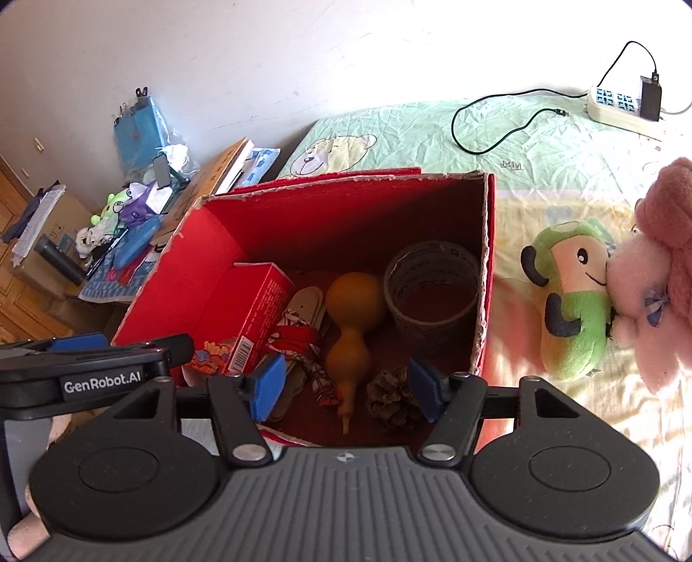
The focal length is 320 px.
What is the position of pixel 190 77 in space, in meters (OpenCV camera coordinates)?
(-0.390, -0.506, 0.620)

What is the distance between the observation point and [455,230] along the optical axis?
0.252m

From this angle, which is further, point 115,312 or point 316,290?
point 115,312

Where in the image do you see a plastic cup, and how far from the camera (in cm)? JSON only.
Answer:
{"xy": [433, 294], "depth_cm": 30.2}

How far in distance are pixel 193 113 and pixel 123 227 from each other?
39.4 centimetres

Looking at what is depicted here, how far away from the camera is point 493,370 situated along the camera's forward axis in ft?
0.801

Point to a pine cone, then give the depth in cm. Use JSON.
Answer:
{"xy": [394, 396], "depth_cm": 22.0}

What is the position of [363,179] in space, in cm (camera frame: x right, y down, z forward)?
(1.3, -7.7, 24.1)

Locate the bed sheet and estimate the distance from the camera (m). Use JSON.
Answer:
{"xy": [541, 130], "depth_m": 0.402}

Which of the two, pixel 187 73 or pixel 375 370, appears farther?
pixel 187 73

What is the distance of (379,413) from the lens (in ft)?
0.749

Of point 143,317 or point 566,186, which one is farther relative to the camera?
point 566,186

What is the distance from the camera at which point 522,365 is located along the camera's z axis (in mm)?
237

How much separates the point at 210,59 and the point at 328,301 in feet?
2.210

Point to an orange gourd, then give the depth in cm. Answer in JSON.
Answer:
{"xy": [353, 320], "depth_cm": 27.7}

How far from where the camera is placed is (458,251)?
0.853ft

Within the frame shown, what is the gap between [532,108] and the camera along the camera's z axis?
443 mm

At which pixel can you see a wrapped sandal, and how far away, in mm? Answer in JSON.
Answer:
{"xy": [303, 333], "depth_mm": 294}

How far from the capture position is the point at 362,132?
21.96 inches

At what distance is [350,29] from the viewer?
475mm

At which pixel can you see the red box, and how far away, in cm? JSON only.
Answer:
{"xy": [208, 242], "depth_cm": 34.3}

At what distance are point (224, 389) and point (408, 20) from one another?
2.048 ft

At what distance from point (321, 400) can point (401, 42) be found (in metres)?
0.596
